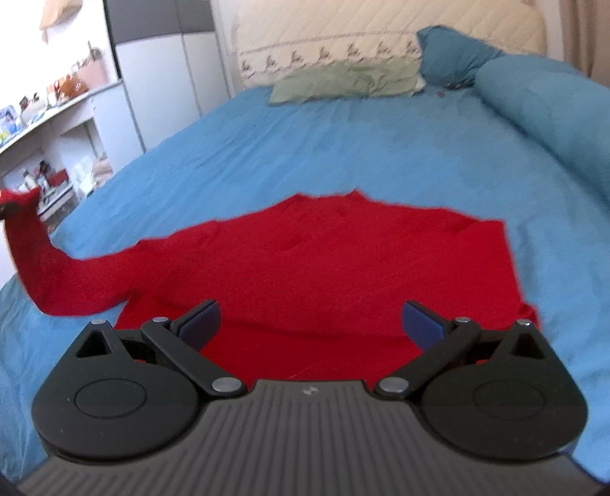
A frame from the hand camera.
Q: Report the point-to-point distance between the pale green pillow at column 343, row 82 and the bedspread at column 343, row 145. Measure in cm.
A: Just about 57.5 cm.
Q: Who is nearer to the camera, the bedspread at column 343, row 145 or the pale green pillow at column 343, row 82?
A: The bedspread is closer to the camera.
Q: Estimate depth: the spot at column 154, row 202. Measure in cm.
A: 51.0 cm or so.
Q: Would the quilted cream headboard at column 381, row 30 be more than 200 cm from the camera in this shot? (Y/N)
A: N
Q: what is distance of the spot at column 132, row 309 to the camera
Measure in cm.
A: About 28.9 cm.
Q: 160 cm — is the spot at column 165, row 77 closer than that to the camera? (Y/N)
A: Y
Q: The spot at column 322, row 281 nearer to the lens than the spot at column 379, row 18? (Y/N)
A: Y
